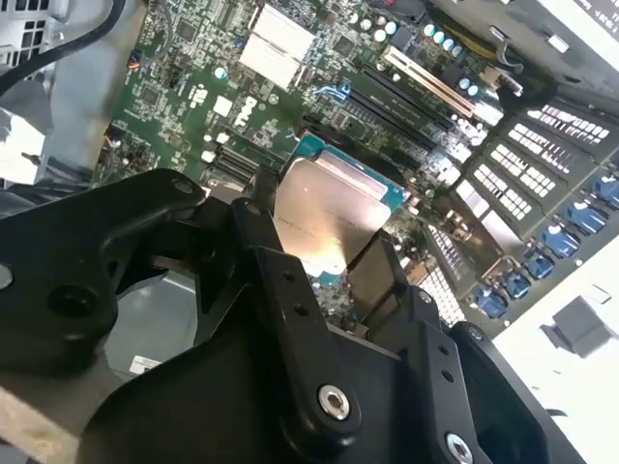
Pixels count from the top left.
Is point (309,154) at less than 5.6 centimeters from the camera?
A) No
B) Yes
A
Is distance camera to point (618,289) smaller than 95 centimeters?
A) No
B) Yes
B
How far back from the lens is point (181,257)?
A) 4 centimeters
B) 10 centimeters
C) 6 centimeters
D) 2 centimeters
B
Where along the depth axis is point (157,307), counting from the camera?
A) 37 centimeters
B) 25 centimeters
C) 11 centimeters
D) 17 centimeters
A
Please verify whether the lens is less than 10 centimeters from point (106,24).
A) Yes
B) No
B
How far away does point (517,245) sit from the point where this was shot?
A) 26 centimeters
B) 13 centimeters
A
